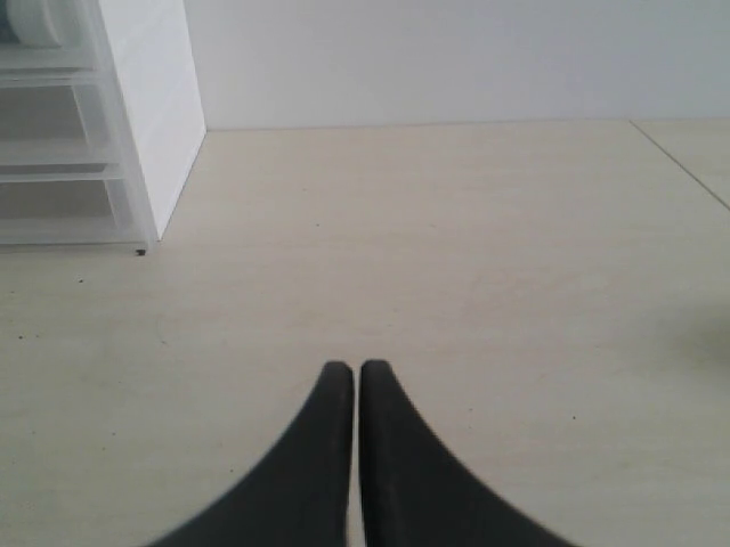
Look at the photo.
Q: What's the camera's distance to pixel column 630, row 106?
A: 67.3 centimeters
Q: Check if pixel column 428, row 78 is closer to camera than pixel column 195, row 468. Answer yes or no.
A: No
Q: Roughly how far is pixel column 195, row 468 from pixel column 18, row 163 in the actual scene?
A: 27.9 centimeters
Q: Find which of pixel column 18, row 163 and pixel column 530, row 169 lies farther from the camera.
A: Pixel column 530, row 169
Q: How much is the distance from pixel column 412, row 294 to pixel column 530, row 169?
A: 24.5 centimeters
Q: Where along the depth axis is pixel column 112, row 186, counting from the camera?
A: 44.1 centimeters
